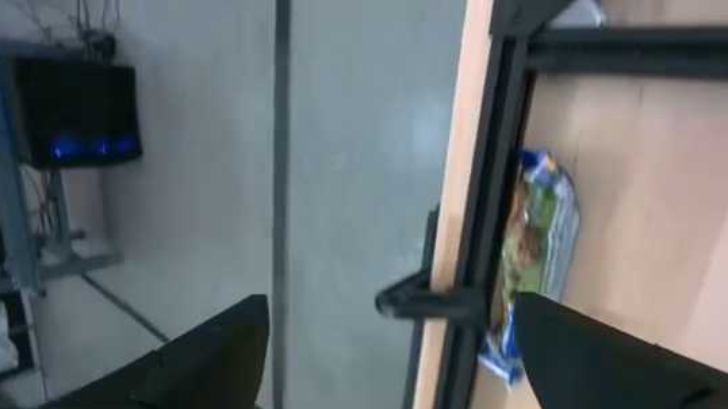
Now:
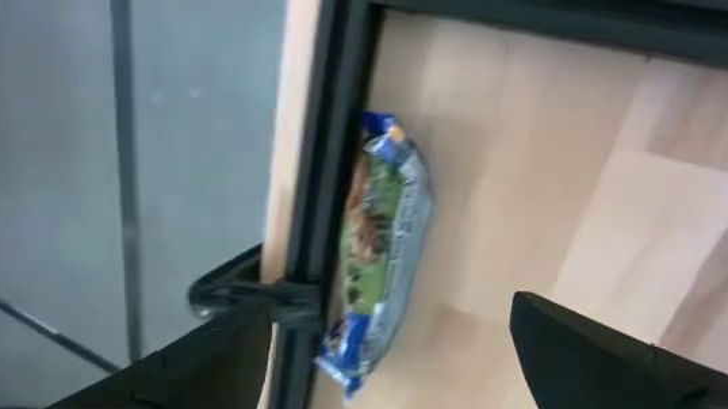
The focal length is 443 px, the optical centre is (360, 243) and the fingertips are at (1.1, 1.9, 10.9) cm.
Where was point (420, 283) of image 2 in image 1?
[572, 284]
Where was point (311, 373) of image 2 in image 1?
[474, 369]
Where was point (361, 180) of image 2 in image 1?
[520, 202]
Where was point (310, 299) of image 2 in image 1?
[475, 300]
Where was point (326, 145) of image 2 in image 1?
[491, 175]
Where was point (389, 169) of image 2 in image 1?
[544, 190]
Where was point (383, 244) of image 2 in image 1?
[540, 251]
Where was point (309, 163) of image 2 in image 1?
[476, 190]
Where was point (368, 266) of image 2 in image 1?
[527, 269]
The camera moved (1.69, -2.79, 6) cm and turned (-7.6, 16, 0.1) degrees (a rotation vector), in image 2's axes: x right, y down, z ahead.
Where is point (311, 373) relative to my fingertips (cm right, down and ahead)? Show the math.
Same point in image 1: (474, 369)
Lens distortion: small
Corrected for the turn = (474, 369) rotated by (7.6, -16, -0.1) degrees = (347, 304)
Shift in y = 304 − 373 = -69 px
Pixels from centre = 304 − 243 = 61 px
Depth = (focal length × move down − pixels from centre × move ahead) / shift = (443 × (-2.79) − 61 × 6) / (-69) = (-1235.97 − 366) / (-69) = -1601.97 / (-69) = 23.2 cm
Right of the camera = (x − centre x) × depth / focal length = (311 − 360) × 23.2 / 443 = -2.6 cm
Down from the camera = (y − centre y) × depth / focal length = (373 − 243) × 23.2 / 443 = 6.8 cm
Offset = (right, down, depth) − fingertips = (-2.6, 6.8, 23.2) − (1.1, 1.9, 10.9) = (-3.7, 4.9, 12.3) cm
Between the fingers? no
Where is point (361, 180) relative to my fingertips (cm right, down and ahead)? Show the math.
Same point in image 1: (520, 202)
Lens distortion: small
Corrected for the turn = (520, 202) rotated by (7.6, -16, -0.1) degrees = (391, 145)
Shift in y = 145 − 180 = -35 px
Pixels from centre = 145 − 243 = -98 px
Depth = (focal length × move down − pixels from centre × move ahead) / shift = (443 × (-2.79) − (-98) × 6) / (-35) = (-1235.97 − (-588)) / (-35) = -647.97 / (-35) = 18.5 cm
Right of the camera = (x − centre x) × depth / focal length = (361 − 360) × 18.5 / 443 = 0.0 cm
Down from the camera = (y − centre y) × depth / focal length = (180 − 243) × 18.5 / 443 = -2.6 cm
Offset = (right, down, depth) − fingertips = (0.0, -2.6, 18.5) − (1.1, 1.9, 10.9) = (-1.1, -4.5, 7.6) cm
Between the fingers? no
